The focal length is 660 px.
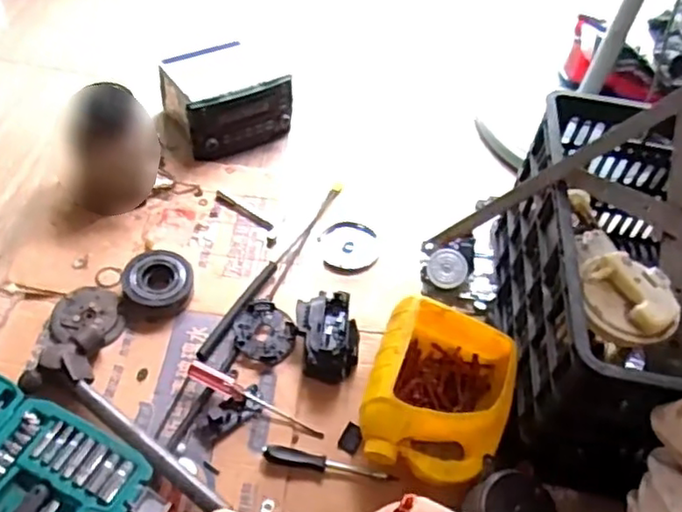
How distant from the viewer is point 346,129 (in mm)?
1361

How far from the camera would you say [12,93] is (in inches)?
52.57

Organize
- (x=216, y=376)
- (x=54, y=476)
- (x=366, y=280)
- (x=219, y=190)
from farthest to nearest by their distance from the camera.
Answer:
(x=219, y=190) > (x=366, y=280) > (x=216, y=376) > (x=54, y=476)

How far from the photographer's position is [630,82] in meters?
1.361

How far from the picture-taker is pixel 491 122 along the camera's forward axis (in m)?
1.416

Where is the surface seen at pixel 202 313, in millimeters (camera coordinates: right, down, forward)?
(-211, 88, 997)

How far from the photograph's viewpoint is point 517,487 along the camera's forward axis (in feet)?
2.639

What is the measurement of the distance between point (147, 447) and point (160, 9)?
122.0cm

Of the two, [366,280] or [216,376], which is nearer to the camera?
[216,376]

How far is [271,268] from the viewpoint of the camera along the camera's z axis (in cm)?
106.7

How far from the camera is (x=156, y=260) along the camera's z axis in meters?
1.012

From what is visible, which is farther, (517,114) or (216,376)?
(517,114)

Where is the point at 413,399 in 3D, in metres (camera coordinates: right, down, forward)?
(0.098, 0.194, 0.900)

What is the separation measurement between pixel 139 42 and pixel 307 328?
3.116 feet

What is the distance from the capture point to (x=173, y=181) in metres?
1.192

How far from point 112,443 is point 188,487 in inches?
4.59

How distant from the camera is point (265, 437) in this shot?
0.868 m

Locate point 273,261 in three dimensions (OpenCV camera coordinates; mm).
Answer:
(-111, 9, 1077)

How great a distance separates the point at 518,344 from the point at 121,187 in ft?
2.225

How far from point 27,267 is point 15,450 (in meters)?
0.325

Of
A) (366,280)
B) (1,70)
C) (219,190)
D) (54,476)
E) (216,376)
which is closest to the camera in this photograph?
(54,476)

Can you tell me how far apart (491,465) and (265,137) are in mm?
758

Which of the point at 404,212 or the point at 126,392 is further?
the point at 404,212
